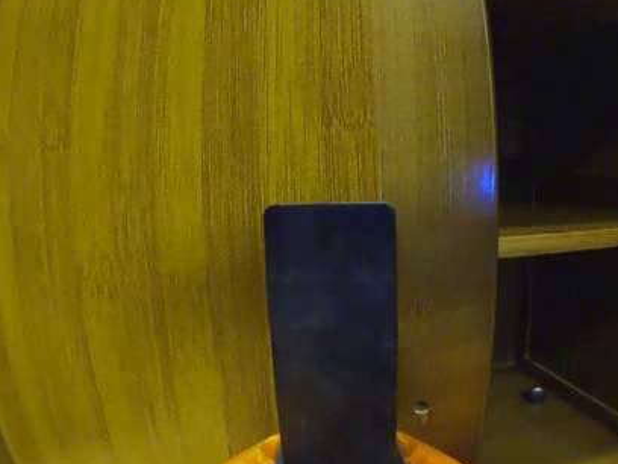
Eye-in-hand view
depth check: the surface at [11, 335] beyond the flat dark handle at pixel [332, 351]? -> Yep.
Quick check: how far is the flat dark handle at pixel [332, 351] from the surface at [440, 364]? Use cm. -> I'd say 4.7 centimetres.
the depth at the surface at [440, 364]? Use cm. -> Looks like 12.0 centimetres.
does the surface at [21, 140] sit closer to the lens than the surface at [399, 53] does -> Nope.
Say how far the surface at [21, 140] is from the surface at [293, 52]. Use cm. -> That's roughly 9.4 centimetres.
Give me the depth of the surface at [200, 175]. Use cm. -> Roughly 12.9 centimetres from the viewpoint.
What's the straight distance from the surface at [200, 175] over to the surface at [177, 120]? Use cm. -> Roughly 1.9 centimetres in a straight line.
